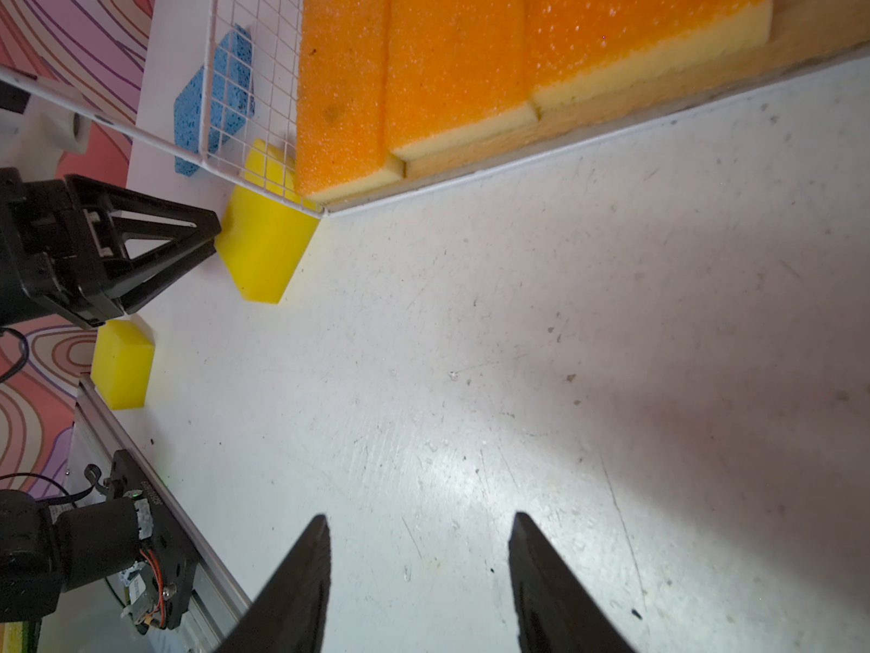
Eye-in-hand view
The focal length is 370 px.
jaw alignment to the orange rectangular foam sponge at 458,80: 2 cm right, 10 cm up.
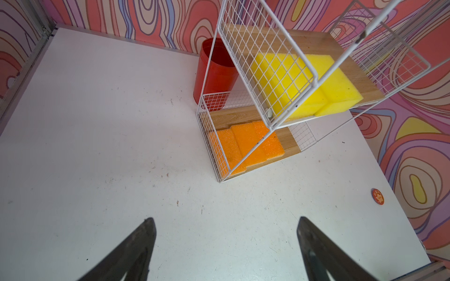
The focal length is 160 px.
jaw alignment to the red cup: 0 cm left, 5 cm up.
